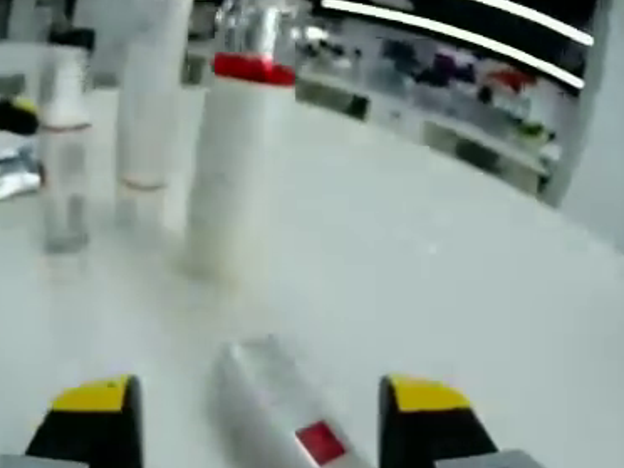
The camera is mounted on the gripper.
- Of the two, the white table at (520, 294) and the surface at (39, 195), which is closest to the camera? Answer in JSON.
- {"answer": "surface at (39, 195)"}
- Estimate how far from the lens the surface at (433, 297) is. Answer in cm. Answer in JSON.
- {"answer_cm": 26.3}
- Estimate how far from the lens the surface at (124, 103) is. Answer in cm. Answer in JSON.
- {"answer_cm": 20.0}
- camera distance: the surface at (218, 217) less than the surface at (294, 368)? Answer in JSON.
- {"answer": false}
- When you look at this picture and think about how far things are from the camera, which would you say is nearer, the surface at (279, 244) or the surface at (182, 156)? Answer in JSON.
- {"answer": "surface at (279, 244)"}
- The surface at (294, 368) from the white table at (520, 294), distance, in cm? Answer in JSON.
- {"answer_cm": 27.8}
